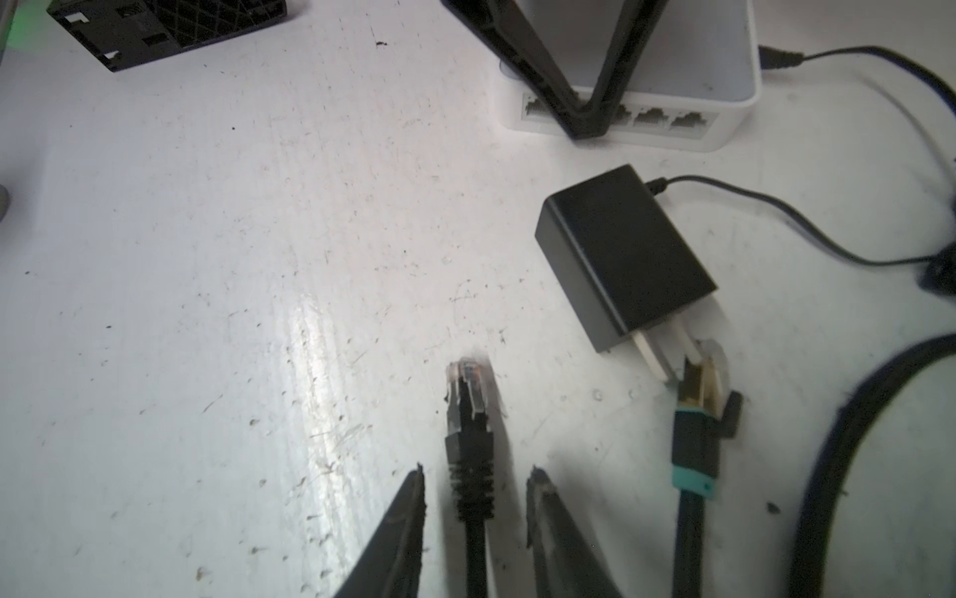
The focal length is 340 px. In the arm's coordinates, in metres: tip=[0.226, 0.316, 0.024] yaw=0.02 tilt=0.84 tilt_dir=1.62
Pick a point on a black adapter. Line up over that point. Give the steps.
Black adapter: at (629, 270)
Where the gripper would land: (472, 485)
Gap right in the image ~ 0.048 m
Gap up in the image ~ 0.056 m
Image right, in the arm's axes = (cos(yaw), sin(yaw)) = (cos(0.02), sin(0.02)) = (1.000, 0.020)
Image up, in the arm's axes = (-sin(yaw), cos(yaw)) = (-0.020, 1.000)
Move = gap right * image right + gap up * image up = 0.048 * (1.000, 0.020) + 0.056 * (-0.020, 1.000) = (0.047, 0.057) m
New position = tip + move = (0.226, 0.316) + (0.047, 0.057) = (0.273, 0.373) m
Distance to move = sqrt(0.047**2 + 0.057**2) = 0.074 m
Already lined up (within 0.02 m)? 0.074 >= 0.02, so no
